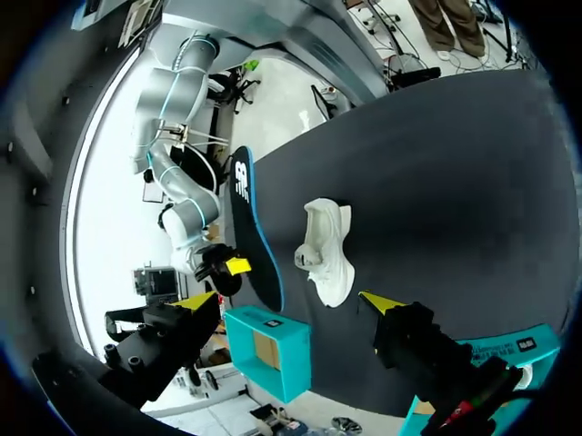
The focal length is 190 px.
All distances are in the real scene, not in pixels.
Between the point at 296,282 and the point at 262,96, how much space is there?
259.6cm

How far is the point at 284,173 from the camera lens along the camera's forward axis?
0.699m

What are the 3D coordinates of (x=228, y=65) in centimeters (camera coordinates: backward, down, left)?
(-47.0, -53.8, 20.8)

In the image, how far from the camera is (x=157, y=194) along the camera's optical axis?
2466 millimetres

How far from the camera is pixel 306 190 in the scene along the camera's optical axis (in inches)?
24.32

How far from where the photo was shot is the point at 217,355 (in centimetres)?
259.1

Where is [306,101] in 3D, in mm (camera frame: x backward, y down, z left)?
(-1675, -1239, -169)

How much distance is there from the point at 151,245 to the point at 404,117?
3.218 metres

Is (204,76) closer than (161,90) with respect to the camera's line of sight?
No

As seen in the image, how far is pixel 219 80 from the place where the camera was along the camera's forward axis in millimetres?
2004

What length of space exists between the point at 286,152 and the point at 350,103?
66.5 centimetres

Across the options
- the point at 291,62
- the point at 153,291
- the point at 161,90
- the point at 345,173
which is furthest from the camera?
the point at 153,291

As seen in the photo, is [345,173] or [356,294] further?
[345,173]

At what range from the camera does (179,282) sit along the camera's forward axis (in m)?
2.232

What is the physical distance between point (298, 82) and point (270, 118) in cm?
57.4

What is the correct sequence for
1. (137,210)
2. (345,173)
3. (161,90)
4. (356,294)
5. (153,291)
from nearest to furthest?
(161,90) → (356,294) → (345,173) → (153,291) → (137,210)

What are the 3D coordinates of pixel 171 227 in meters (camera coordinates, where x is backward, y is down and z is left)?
(-0.454, 0.013, 0.321)

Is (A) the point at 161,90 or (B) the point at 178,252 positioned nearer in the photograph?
(A) the point at 161,90

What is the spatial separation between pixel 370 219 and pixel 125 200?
322.7cm

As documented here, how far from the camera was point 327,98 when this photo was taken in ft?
3.377

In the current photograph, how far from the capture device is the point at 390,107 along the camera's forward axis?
401 mm

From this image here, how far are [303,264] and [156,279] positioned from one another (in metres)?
2.575

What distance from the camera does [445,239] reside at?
31.5 cm
